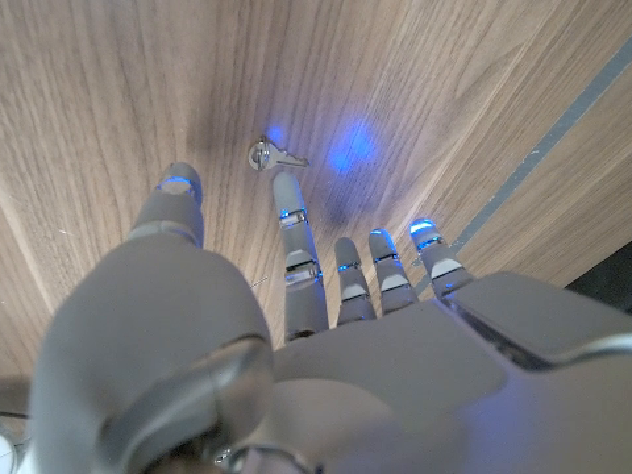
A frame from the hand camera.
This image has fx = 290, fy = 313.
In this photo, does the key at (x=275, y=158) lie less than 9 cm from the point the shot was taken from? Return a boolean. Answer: False
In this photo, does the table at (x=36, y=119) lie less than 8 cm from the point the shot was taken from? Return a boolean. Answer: False
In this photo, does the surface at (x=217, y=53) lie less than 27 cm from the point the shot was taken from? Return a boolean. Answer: True
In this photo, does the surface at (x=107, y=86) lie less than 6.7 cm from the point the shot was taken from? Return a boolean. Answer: False
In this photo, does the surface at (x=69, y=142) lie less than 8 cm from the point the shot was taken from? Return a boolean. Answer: False
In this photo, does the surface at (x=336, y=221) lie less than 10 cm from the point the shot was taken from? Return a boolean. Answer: False
